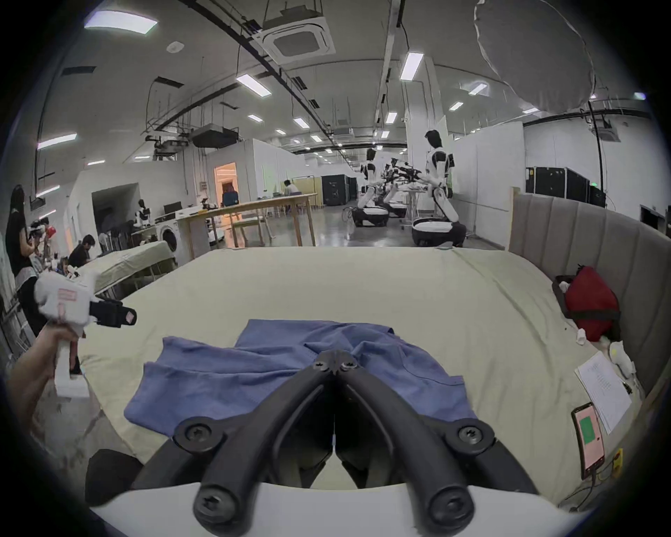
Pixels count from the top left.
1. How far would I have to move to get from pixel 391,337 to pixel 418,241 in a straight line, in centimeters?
Roughly 226.2 cm.
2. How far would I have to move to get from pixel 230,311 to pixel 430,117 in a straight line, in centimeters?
Roughly 641.6 cm.
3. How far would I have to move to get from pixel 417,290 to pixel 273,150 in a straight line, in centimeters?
Roughly 838.2 cm.
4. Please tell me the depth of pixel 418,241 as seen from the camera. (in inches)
Pixel 418,241 sits about 93.4 in away.
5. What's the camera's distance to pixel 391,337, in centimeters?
It's roughly 37.6 cm from the lens.
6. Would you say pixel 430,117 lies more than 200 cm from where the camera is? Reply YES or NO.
YES
